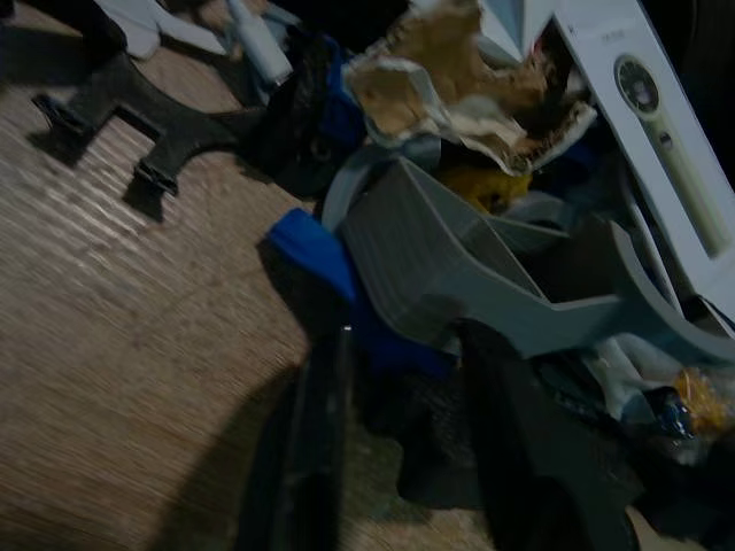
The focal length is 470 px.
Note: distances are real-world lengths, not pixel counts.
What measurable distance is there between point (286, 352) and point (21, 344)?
2.38 inches

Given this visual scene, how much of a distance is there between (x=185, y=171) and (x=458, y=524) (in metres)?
0.136

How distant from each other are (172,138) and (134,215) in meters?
0.024

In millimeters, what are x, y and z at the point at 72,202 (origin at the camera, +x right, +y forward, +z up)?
(-71, 111, 17)

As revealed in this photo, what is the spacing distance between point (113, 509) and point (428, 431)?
0.257ft

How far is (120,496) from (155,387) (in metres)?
0.023

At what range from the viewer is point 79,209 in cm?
11.1

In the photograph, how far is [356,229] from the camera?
0.459 feet

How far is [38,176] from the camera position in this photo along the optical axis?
108 millimetres

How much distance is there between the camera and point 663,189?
184mm

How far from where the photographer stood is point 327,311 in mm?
141

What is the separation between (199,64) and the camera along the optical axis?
0.455 feet

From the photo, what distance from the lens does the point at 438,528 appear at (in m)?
0.144

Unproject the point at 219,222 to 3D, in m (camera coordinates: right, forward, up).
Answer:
(-0.041, 0.131, 0.014)

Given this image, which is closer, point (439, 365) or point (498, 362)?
point (498, 362)

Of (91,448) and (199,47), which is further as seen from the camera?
(199,47)

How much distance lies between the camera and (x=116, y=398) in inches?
4.12

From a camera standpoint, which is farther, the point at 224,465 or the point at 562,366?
the point at 562,366

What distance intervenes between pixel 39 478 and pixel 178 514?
3.0 centimetres

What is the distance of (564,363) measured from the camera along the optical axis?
0.160m

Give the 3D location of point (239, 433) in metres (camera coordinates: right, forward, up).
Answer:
(-0.033, 0.118, -0.041)
